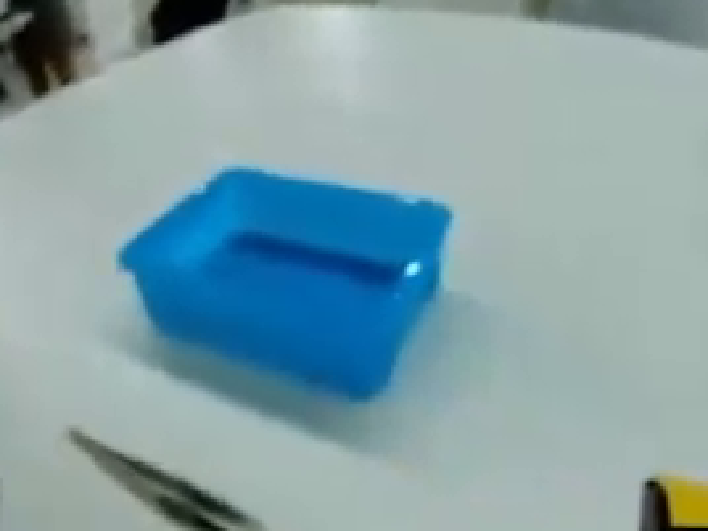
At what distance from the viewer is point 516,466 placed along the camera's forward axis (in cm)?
25.1

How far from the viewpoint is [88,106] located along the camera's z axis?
71.3 centimetres

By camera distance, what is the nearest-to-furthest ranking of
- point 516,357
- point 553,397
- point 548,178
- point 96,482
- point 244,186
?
1. point 96,482
2. point 553,397
3. point 516,357
4. point 244,186
5. point 548,178

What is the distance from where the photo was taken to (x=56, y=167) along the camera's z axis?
21.69 inches

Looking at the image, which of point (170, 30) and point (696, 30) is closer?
point (696, 30)

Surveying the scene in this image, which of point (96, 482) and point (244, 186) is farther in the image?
point (244, 186)

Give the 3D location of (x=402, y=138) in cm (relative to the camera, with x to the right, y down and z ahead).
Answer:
(5.0, -12.7, 55.2)

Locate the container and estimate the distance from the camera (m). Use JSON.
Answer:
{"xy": [286, 273], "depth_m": 0.376}

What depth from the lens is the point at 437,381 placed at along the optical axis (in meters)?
0.299

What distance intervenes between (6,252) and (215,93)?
0.378 m

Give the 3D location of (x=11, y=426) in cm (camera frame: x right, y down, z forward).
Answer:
(-19.3, 9.8, 27.0)

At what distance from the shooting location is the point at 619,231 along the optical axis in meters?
0.400

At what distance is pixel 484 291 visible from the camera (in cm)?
35.7

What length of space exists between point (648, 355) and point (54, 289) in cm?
40.5

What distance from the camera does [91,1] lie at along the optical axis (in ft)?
10.793

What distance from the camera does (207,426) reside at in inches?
10.94

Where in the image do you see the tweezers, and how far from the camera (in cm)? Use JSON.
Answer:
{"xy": [167, 495], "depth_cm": 24.3}

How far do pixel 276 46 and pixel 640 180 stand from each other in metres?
0.653

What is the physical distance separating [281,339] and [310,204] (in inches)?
4.56
